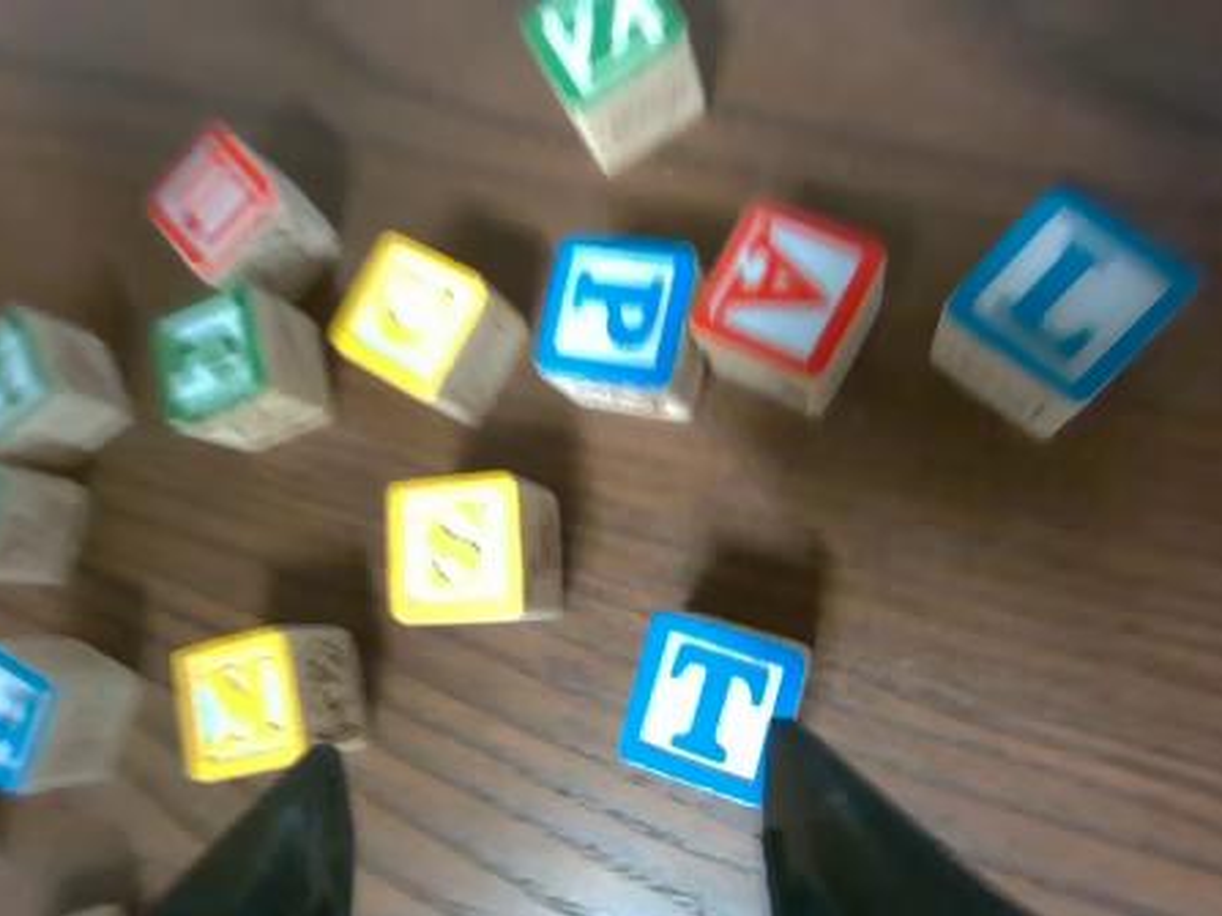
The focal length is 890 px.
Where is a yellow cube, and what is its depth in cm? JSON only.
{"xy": [471, 523], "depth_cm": 19.0}
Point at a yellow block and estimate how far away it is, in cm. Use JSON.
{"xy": [416, 296], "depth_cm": 20.3}
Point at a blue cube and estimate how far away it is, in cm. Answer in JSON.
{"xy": [1062, 304], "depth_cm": 15.9}
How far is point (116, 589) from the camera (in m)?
0.26
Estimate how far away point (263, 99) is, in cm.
26.5
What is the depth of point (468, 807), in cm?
21.4
